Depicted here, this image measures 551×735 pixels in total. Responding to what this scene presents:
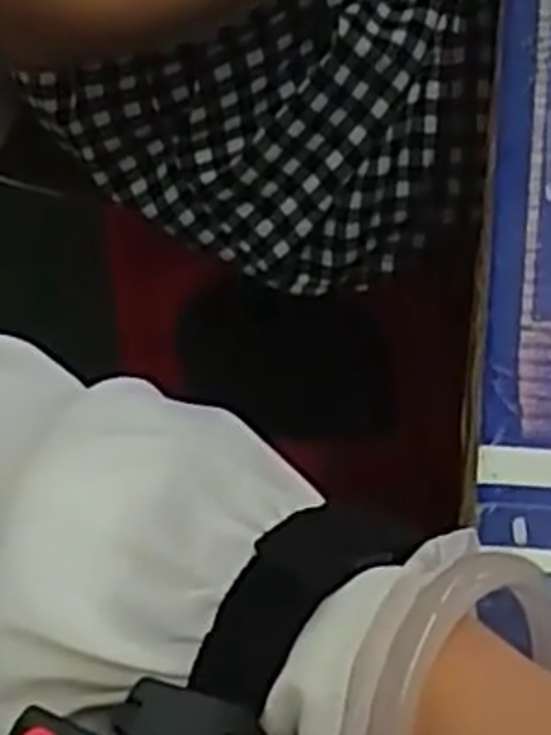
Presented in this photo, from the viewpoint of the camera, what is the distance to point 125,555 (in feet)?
0.895

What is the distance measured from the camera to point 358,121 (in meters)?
0.590

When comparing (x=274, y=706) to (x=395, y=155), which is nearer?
(x=274, y=706)

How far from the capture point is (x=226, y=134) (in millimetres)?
599

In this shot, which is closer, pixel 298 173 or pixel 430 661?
pixel 430 661

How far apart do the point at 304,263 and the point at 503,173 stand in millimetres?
257

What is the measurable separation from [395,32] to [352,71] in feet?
0.113

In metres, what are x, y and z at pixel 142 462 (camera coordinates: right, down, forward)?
(-0.033, 0.024, 0.288)

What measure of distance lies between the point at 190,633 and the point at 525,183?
0.658 ft

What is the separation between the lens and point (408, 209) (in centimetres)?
62.2

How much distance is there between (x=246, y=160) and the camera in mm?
603

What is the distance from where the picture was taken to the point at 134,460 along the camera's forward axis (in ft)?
0.946

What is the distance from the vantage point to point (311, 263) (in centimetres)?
63.5

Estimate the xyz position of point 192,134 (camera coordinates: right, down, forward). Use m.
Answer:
(-0.044, -0.126, 0.603)

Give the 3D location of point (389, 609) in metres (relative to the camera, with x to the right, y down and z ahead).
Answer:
(0.025, 0.052, 0.239)

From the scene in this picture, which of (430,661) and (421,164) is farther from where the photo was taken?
(421,164)

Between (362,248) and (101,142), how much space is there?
0.515 feet

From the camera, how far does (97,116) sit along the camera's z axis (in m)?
0.613

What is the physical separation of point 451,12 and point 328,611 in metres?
0.427

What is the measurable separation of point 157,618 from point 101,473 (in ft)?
0.136

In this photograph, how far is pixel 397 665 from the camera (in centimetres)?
23.4
